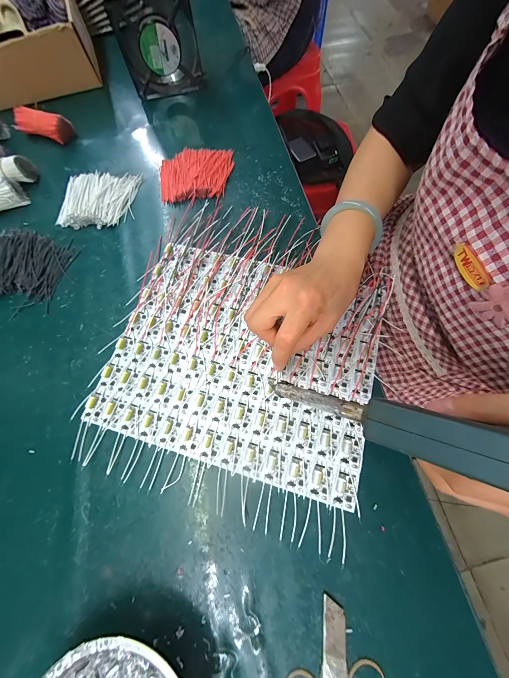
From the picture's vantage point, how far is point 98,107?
1.512 feet

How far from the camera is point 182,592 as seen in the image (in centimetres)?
22.7

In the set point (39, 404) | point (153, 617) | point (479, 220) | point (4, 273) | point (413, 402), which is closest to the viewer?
point (479, 220)

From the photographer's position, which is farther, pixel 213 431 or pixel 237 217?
pixel 237 217

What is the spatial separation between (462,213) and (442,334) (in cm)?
15.3

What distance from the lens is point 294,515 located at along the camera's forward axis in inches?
9.45

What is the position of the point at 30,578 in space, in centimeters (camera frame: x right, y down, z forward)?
(-19.9, 21.3, 23.1)

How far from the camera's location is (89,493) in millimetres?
253

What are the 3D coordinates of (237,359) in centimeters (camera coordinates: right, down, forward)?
(-1.9, 2.4, 29.4)

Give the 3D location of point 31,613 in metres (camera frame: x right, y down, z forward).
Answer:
(-0.191, 0.236, 0.223)

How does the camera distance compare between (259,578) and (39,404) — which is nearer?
(259,578)

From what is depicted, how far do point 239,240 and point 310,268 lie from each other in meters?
0.139

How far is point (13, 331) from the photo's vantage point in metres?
0.316

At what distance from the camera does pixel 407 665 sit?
20.7cm

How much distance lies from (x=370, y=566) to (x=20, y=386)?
39.9cm

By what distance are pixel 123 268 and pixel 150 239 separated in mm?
57

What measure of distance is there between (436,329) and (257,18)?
3.479ft

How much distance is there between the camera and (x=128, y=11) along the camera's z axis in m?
0.365

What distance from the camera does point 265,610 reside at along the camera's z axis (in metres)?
0.220

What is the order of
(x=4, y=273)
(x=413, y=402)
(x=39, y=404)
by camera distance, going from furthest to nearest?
(x=413, y=402) > (x=4, y=273) > (x=39, y=404)

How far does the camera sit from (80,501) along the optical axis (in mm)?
250

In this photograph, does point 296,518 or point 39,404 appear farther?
point 39,404

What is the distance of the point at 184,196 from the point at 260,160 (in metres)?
0.135
